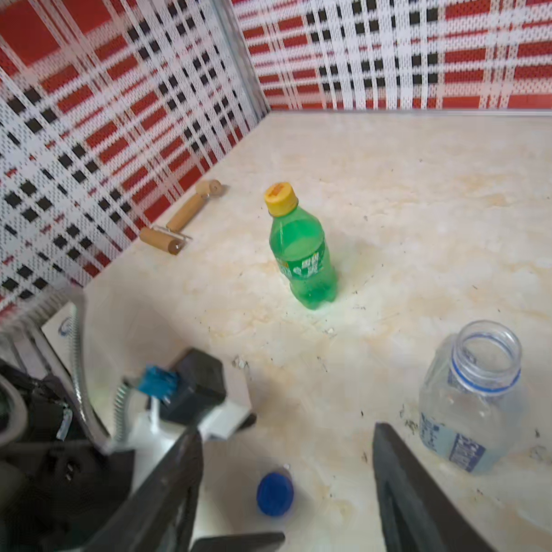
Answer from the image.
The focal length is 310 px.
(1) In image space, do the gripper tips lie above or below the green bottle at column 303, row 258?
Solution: The gripper tips appear below the green bottle at column 303, row 258 in the image.
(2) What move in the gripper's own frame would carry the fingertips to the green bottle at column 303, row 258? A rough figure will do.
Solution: It's 0.01 m to the right, 0.05 m down and 0.24 m forward.
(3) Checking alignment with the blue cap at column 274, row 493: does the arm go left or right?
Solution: Easy: left.
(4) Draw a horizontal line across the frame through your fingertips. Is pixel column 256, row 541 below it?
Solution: Yep.
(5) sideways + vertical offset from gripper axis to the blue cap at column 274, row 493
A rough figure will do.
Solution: The alignment correction needed for the blue cap at column 274, row 493 in the end effector's frame is 0.01 m to the left and 0.21 m down.
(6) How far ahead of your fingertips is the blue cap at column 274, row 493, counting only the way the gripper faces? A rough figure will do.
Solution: Roughly 0.11 m.
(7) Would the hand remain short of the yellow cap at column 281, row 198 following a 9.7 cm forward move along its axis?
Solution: Yep
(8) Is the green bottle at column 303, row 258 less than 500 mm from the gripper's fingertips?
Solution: Yep
